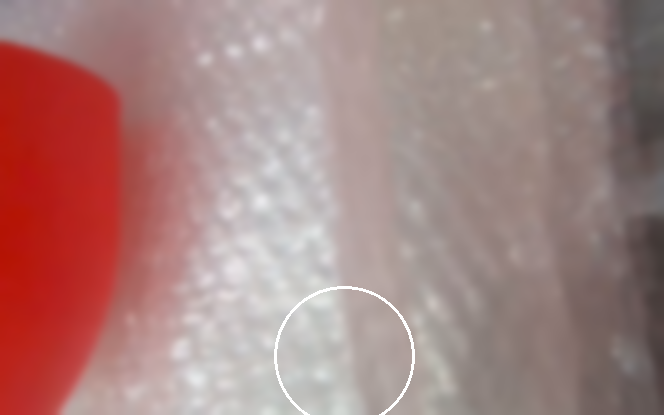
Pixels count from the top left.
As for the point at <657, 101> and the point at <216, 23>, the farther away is the point at <216, 23>.
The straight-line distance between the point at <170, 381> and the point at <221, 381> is 17 mm.
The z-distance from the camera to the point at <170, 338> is 154 mm.
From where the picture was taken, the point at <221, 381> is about 149 mm away.
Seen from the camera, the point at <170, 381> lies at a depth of 154 mm.
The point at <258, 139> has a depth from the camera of 150 mm.
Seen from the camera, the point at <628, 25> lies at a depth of 139 mm.
